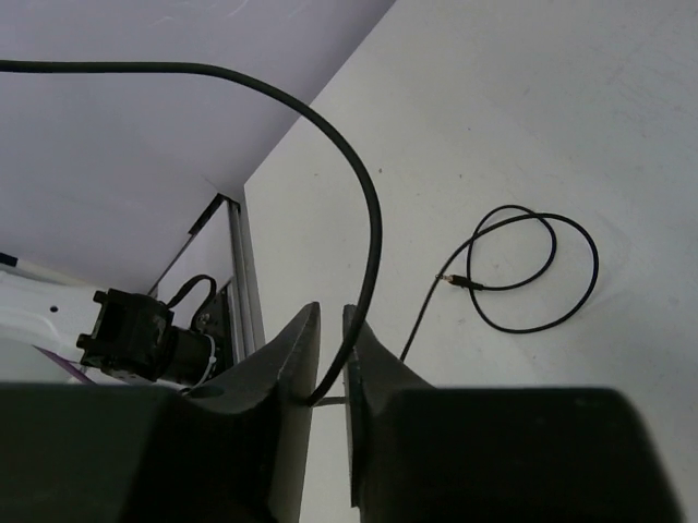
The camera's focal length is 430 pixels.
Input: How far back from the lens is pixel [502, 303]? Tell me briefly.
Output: It's about 28.0 cm away.
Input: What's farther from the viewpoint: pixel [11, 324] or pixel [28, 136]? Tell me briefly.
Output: Pixel [28, 136] sits farther back.
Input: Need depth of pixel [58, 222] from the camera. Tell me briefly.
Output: The depth is 68.0 cm.
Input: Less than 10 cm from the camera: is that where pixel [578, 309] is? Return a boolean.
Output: False
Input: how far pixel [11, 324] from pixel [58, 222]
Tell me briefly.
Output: It's about 36.3 cm.
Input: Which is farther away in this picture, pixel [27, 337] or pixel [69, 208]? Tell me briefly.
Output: Pixel [69, 208] sits farther back.
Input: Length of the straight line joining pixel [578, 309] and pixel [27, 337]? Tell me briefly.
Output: I'd say 45.4 cm.
